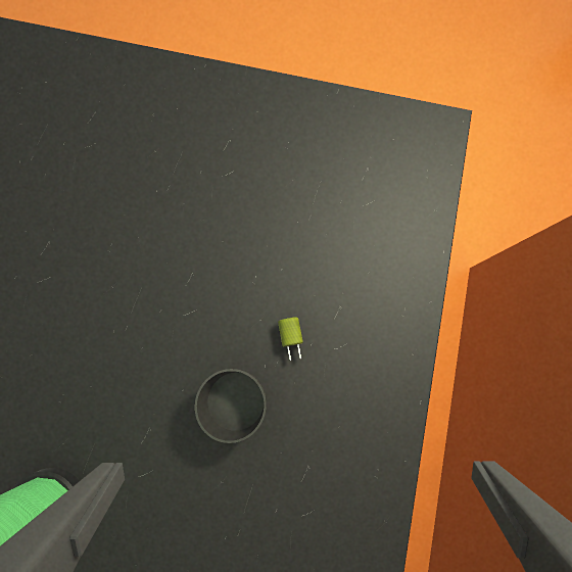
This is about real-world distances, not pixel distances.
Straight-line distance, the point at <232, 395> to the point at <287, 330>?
About 10.5 centimetres.
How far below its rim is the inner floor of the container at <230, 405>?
About 5.0 centimetres.
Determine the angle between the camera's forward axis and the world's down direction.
About 11 degrees.
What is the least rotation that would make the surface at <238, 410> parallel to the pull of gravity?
About 90 degrees.
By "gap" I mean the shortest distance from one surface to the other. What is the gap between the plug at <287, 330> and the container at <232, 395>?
About 4.5 centimetres.
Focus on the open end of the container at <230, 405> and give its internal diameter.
About 7.4 centimetres.
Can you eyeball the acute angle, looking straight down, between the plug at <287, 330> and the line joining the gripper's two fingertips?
About 80 degrees.
